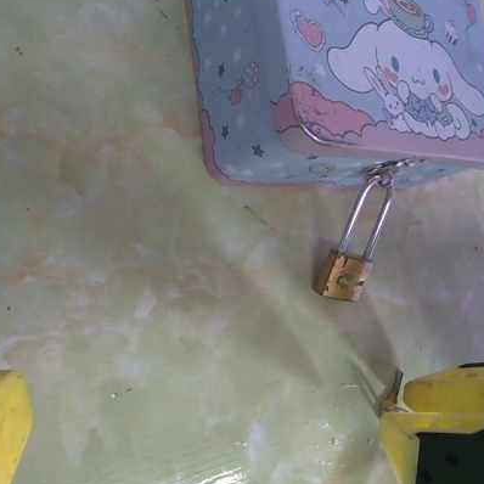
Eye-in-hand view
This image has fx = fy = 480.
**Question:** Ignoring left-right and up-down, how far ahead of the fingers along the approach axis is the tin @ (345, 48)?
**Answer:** 15.6 cm

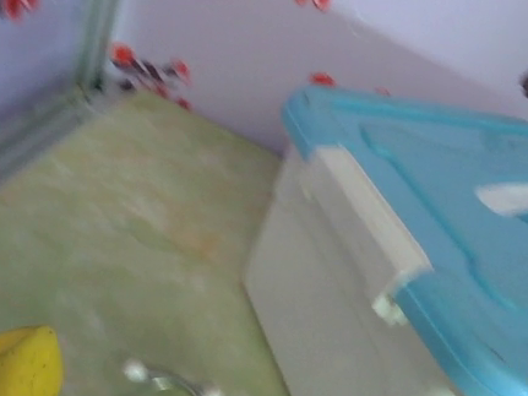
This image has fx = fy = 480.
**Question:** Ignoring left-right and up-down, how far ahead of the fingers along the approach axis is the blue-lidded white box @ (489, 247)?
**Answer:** 15.0 cm

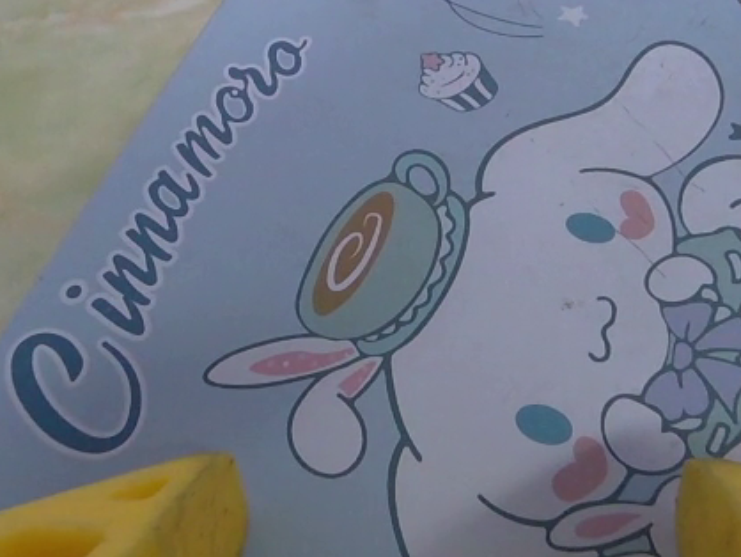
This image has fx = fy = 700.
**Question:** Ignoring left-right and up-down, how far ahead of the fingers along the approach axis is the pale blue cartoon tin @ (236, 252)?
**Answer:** 2.6 cm

